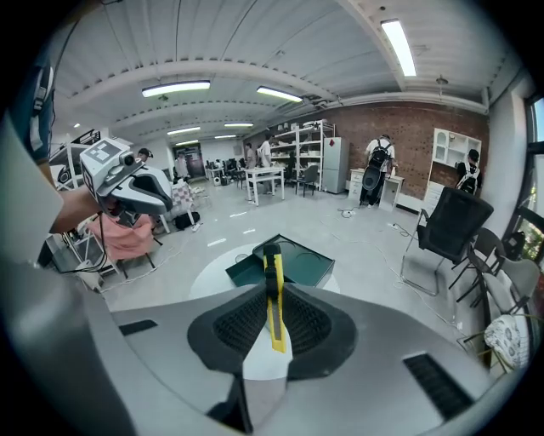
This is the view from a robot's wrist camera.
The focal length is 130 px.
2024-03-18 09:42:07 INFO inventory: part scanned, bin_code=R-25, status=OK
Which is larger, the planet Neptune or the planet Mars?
Neptune
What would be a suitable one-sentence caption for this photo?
A gripper's fisheye view of a busy workshop with a brick wall, chairs and people in the background.
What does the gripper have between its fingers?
A slim yellow and black object
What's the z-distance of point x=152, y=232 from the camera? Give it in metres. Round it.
2.4
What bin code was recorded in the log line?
R-25
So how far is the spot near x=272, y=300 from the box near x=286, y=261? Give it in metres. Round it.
0.3
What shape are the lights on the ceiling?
The ceiling lights are long, narrow rectangles.
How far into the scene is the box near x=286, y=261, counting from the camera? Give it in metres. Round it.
0.4
